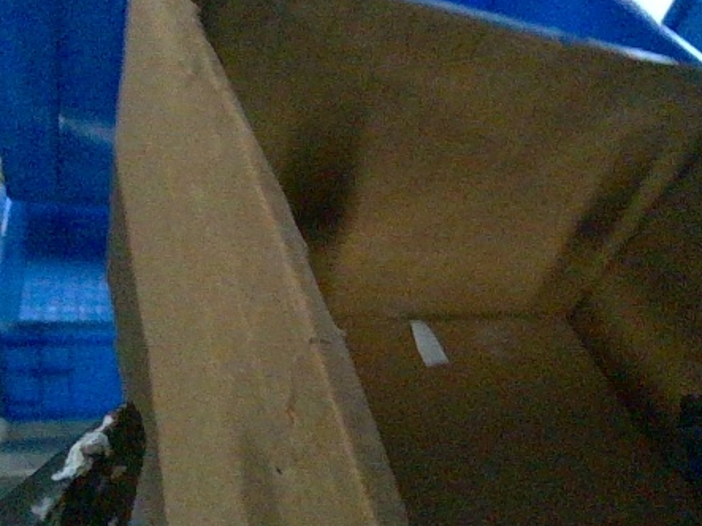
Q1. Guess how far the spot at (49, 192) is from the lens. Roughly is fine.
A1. Close to 40 centimeters.

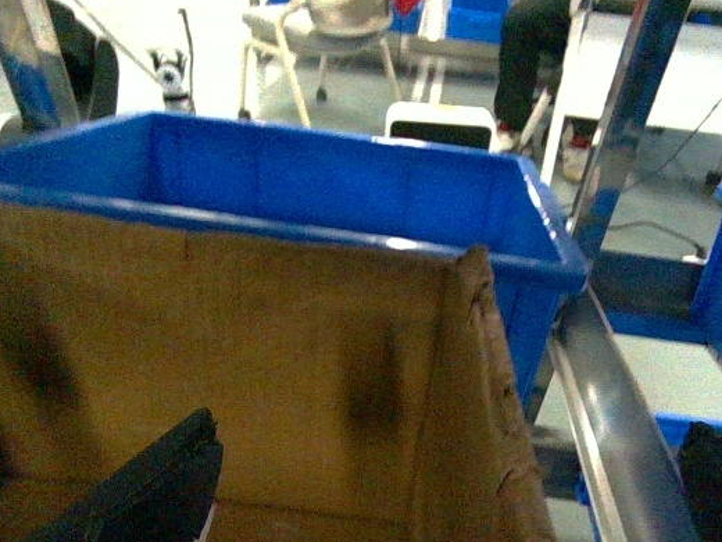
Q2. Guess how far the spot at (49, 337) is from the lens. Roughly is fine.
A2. Close to 32 centimeters.

